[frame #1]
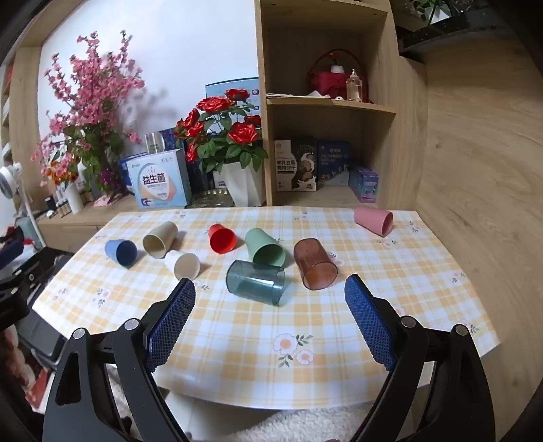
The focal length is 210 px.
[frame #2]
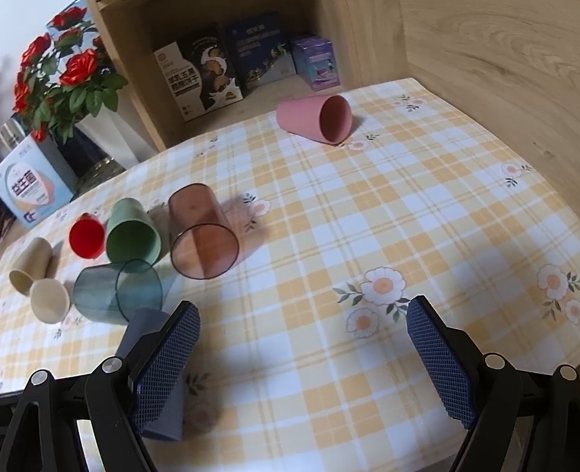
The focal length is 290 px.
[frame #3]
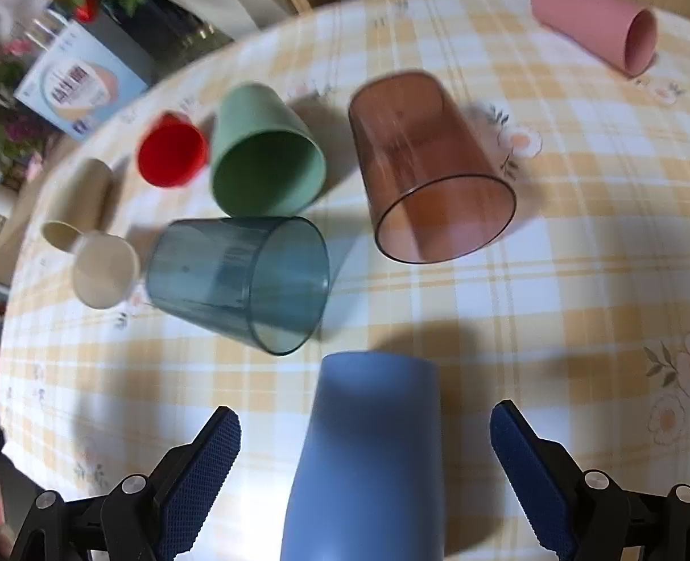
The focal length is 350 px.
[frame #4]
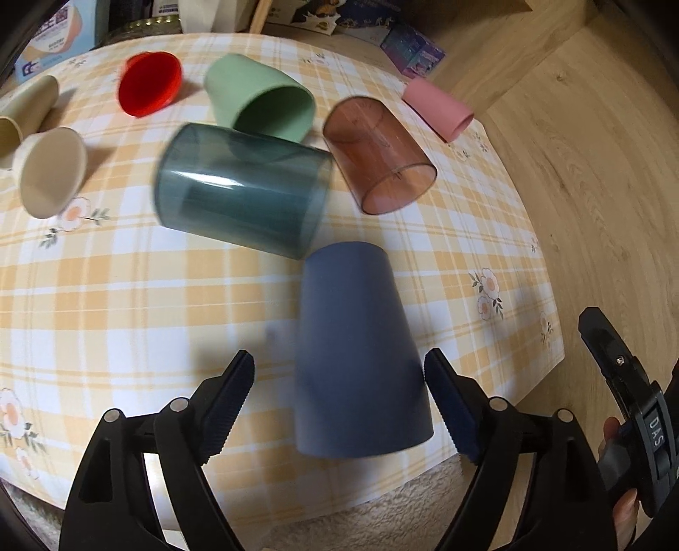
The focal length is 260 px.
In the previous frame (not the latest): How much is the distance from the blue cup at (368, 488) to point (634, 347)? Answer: approx. 154 millimeters
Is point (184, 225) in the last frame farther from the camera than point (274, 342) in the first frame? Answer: no
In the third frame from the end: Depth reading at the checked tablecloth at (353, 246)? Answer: approx. 279 millimeters
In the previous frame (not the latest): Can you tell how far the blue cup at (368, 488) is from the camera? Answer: approx. 98 millimeters
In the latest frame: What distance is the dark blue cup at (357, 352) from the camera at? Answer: approx. 104 millimeters
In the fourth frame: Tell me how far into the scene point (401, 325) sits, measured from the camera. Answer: approx. 120 millimeters
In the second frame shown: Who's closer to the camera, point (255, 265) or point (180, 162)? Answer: point (255, 265)
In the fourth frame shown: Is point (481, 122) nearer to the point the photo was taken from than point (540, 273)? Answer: no
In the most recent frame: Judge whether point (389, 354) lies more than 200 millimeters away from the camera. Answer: no
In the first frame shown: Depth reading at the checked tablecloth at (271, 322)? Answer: approx. 333 millimeters
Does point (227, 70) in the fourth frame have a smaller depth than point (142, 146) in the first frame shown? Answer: yes
